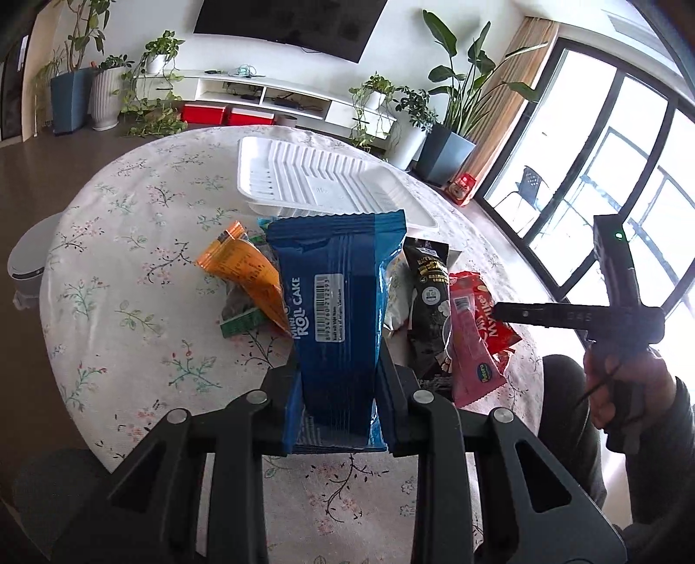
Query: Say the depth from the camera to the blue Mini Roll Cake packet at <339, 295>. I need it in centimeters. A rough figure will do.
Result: 9 centimetres
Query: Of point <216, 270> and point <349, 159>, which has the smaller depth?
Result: Point <216, 270>
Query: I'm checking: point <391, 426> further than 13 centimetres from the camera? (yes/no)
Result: No
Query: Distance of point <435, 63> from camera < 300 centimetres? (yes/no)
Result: Yes
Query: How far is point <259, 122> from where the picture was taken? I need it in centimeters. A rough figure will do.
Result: 175 centimetres
